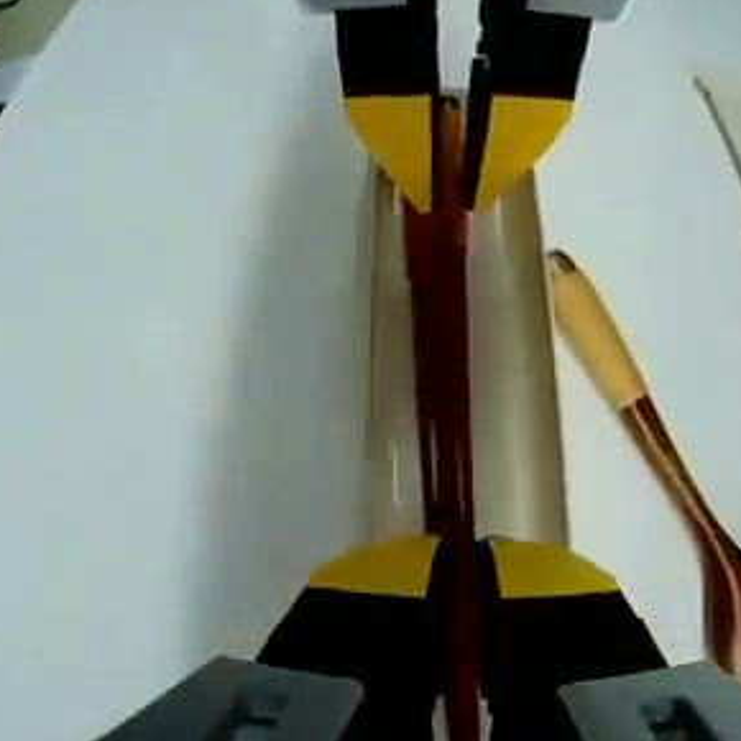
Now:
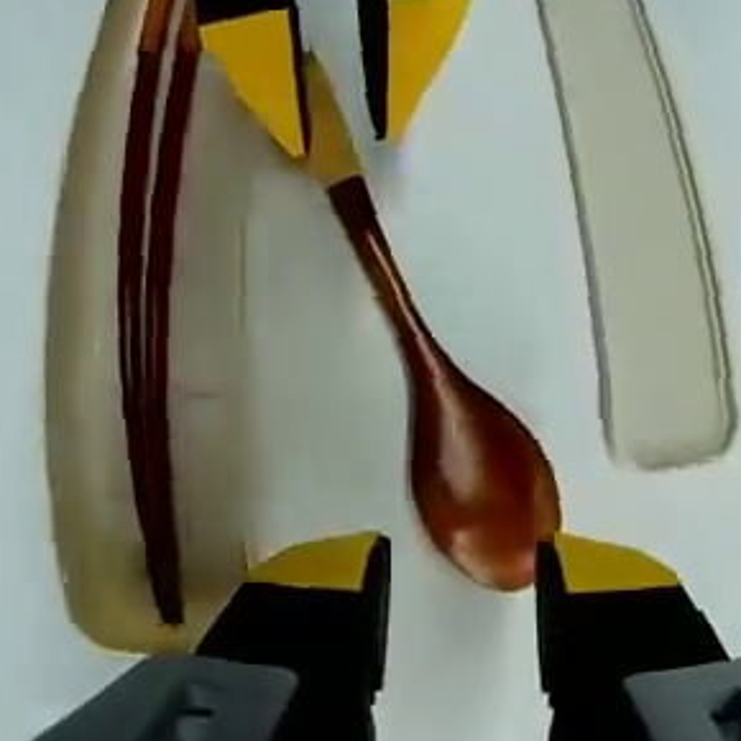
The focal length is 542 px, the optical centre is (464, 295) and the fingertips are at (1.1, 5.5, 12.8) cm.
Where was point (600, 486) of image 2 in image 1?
out of view
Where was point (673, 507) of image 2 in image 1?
out of view
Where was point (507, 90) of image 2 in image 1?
[734, 264]
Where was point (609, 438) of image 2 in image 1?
out of view
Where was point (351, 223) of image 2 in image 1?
[637, 433]
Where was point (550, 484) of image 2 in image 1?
out of view
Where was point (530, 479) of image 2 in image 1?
out of view
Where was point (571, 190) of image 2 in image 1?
out of view
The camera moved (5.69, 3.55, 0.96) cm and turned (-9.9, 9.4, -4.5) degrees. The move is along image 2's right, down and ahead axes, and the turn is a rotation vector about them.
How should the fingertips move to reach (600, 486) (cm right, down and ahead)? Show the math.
In image 1: out of view, so can't triangulate
Depth ≈ 16.0 cm
Right of the camera ≈ 4.3 cm
Down from the camera ≈ 6.0 cm
From the fingertips = (right, down, depth) - fingertips = (4.3, 6.0, 16.0) - (1.1, 5.5, 12.8) = (3.2, 0.5, 3.2) cm
Between the fingers? no
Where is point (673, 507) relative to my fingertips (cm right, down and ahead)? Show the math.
In image 1: out of view, so can't triangulate
Depth ≈ 16.6 cm
Right of the camera ≈ 7.2 cm
Down from the camera ≈ 7.3 cm
From the fingertips = (right, down, depth) - fingertips = (7.2, 7.3, 16.6) - (1.1, 5.5, 12.8) = (6.1, 1.8, 3.8) cm
Between the fingers? no
